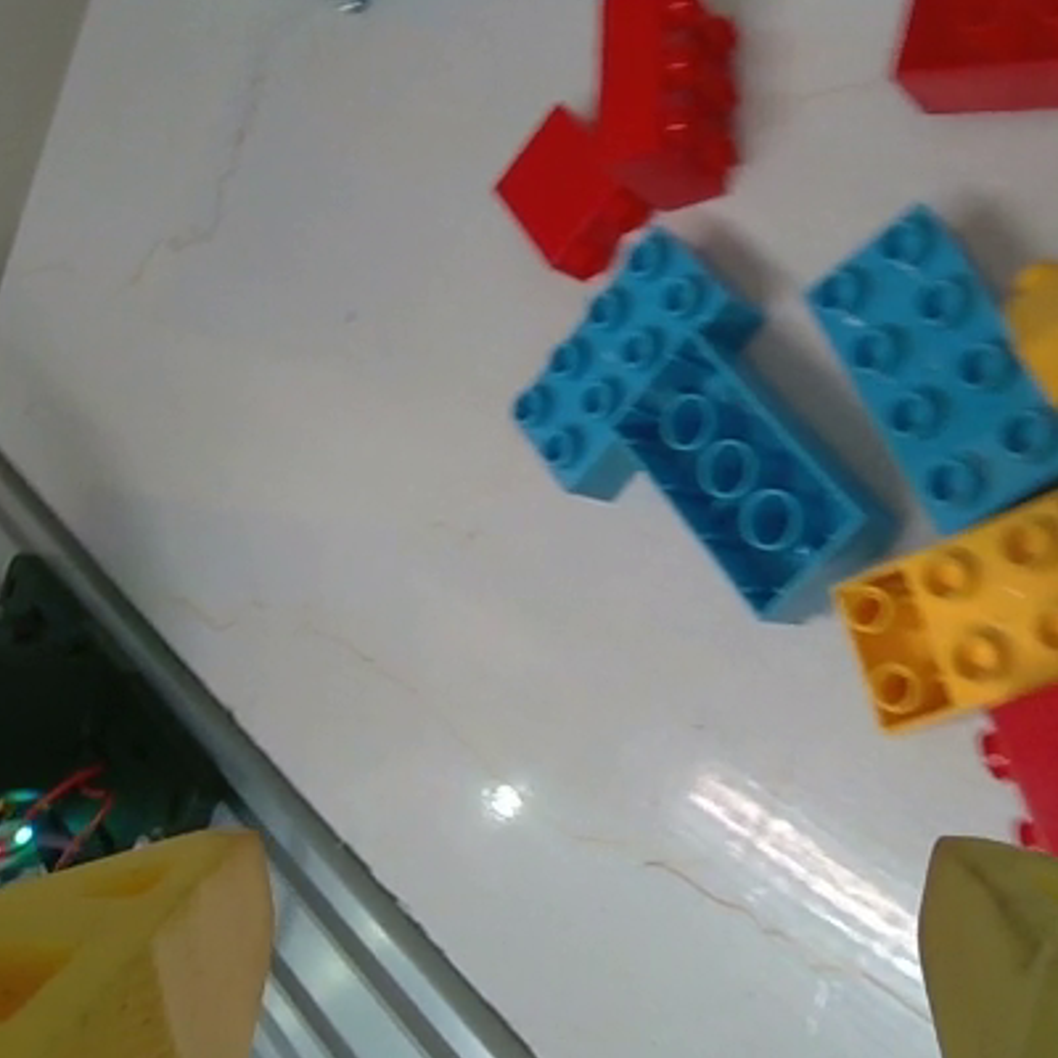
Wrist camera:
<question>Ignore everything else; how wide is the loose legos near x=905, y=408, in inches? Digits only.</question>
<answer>1.1</answer>
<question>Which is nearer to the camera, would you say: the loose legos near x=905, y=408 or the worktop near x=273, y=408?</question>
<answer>loose legos</answer>
